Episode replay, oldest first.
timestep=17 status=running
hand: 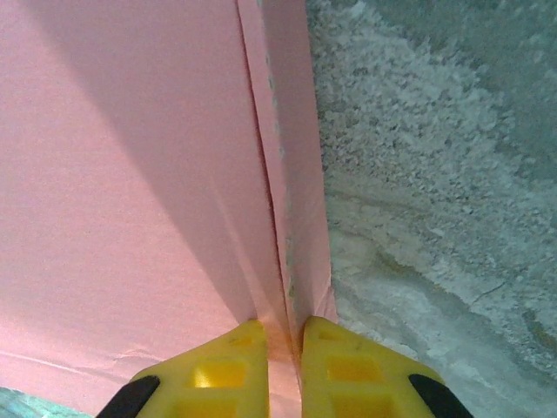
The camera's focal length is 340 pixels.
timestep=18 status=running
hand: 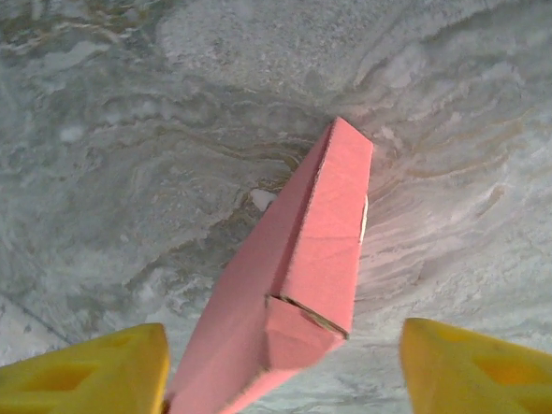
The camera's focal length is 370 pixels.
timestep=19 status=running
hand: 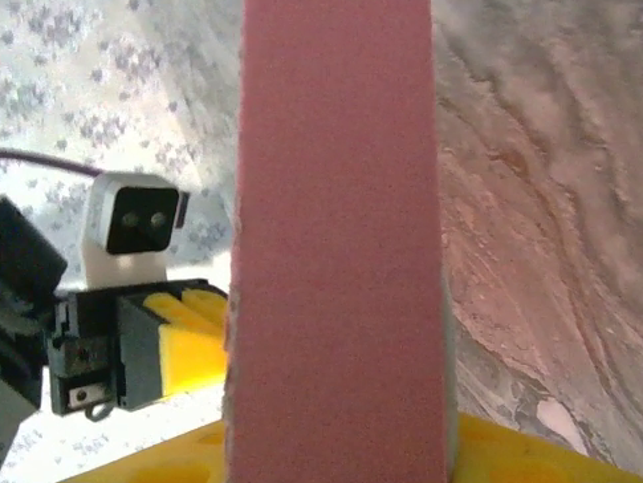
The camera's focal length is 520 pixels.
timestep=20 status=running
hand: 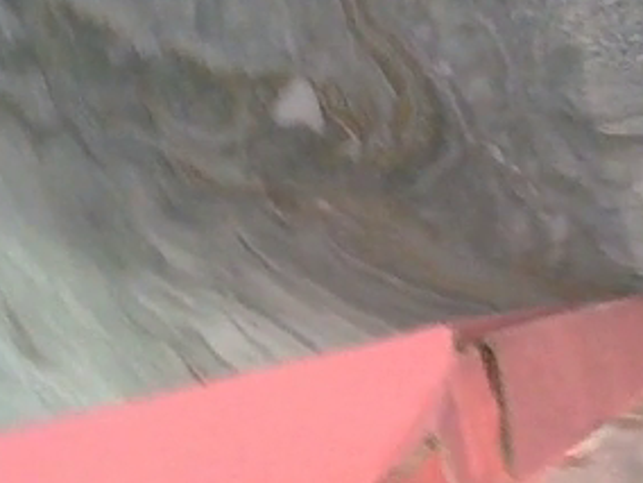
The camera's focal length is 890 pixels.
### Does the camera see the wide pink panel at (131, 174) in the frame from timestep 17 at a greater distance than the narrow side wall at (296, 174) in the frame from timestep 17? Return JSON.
{"value": true}

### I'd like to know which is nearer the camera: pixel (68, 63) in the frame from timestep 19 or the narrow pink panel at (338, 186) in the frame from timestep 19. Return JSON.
{"value": "narrow pink panel at (338, 186) in the frame from timestep 19"}

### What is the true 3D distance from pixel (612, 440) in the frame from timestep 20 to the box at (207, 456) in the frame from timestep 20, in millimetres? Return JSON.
{"value_mm": 145}

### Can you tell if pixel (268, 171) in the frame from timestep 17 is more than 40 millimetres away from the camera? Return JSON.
{"value": true}

